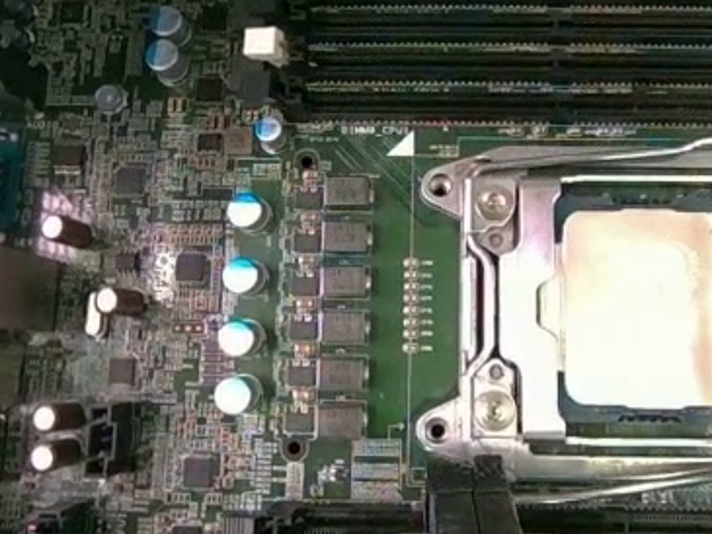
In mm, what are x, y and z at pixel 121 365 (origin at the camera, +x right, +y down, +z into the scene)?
(-53, 22, 185)

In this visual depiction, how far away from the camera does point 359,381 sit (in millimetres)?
173

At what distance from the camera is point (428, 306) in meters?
0.18

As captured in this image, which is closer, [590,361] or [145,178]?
[590,361]

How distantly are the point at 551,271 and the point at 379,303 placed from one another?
0.04 metres

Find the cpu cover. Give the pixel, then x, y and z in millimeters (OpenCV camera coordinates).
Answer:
(517,308), at (36, 9, 171)

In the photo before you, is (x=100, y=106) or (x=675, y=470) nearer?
(x=675, y=470)

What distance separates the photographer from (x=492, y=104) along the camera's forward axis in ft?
0.59

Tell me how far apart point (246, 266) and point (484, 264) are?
53 millimetres

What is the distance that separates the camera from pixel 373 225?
18.3cm

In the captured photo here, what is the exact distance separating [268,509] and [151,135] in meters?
0.09

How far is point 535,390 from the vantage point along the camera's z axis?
168 mm

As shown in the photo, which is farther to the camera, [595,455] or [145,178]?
[145,178]

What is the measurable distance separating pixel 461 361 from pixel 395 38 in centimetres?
7.8

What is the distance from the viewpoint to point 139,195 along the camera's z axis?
0.19 m

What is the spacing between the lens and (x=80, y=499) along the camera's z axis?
18.3 cm

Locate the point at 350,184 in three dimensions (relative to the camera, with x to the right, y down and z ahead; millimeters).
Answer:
(-1, -19, 177)

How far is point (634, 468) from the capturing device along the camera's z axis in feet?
0.55
